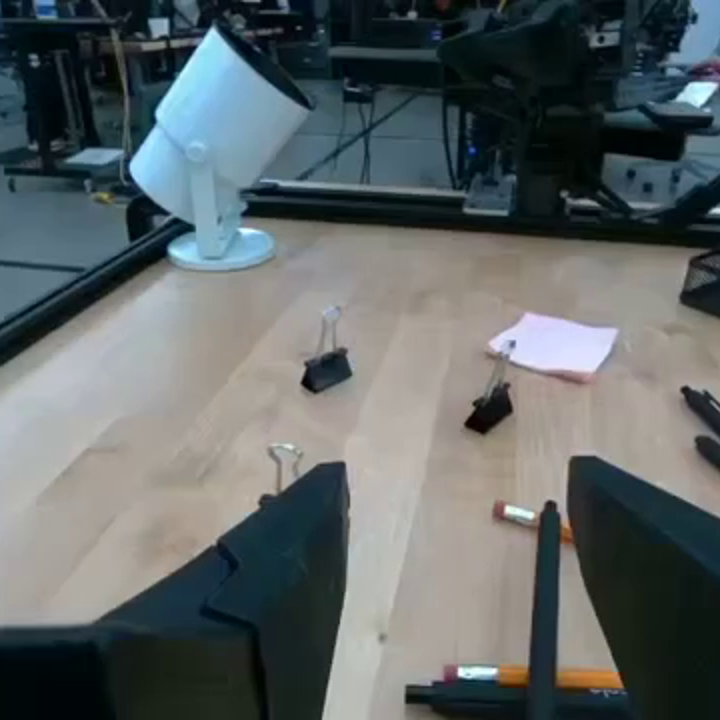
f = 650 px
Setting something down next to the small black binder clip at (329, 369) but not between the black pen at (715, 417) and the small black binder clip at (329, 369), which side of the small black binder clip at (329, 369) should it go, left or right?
left
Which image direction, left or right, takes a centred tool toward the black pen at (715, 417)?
right
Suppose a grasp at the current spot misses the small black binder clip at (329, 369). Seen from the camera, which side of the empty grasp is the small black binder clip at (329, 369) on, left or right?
left
